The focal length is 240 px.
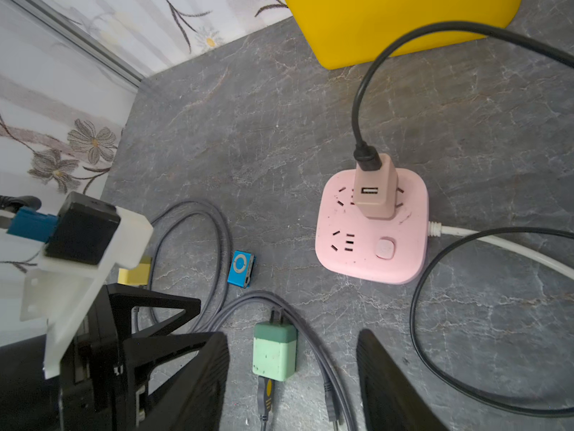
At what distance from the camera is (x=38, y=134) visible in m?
0.56

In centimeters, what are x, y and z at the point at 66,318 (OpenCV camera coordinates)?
(-12.7, 5.5, 14.1)

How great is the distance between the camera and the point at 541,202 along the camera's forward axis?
18.7cm

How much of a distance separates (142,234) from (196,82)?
1.546 feet

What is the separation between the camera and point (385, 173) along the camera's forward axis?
0.590 feet

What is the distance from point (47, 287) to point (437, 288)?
0.921 ft

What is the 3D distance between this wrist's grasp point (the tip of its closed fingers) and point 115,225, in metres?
0.12

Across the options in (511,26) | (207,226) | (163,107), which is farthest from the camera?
(163,107)

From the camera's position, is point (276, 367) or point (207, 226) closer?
point (276, 367)

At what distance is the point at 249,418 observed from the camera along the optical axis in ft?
0.89

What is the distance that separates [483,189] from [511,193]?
1.8cm

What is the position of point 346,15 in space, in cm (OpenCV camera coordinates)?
(6.2, -19.3, 24.7)

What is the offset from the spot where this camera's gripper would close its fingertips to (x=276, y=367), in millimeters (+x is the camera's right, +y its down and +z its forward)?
(-11, 89, 143)

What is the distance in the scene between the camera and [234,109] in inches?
16.54

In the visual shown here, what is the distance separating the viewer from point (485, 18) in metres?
0.22

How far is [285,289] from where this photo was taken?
0.28 metres

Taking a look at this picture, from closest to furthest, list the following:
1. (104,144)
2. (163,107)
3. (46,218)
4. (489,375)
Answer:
1. (46,218)
2. (489,375)
3. (163,107)
4. (104,144)

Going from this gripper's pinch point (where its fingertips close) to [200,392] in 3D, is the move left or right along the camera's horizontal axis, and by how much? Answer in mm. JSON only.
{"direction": "left", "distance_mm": 27}

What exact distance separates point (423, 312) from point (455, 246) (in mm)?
59

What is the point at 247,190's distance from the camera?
355mm

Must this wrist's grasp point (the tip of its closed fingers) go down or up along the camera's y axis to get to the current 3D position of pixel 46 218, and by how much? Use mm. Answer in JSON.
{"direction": "up", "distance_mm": 47}

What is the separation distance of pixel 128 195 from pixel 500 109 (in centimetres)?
64.2

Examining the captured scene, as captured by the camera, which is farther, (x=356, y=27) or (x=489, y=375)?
(x=356, y=27)

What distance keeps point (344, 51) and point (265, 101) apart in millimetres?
141

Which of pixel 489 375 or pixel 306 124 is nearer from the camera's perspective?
pixel 489 375

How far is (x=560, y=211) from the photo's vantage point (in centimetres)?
18.1

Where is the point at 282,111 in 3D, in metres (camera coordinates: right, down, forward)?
(-0.006, -0.145, 0.357)
